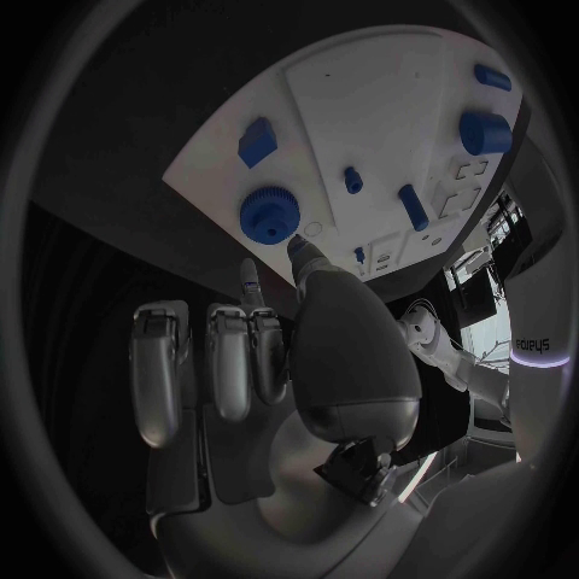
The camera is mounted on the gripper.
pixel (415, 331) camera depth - 35.5 cm
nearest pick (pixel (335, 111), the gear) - pixel (335, 111)
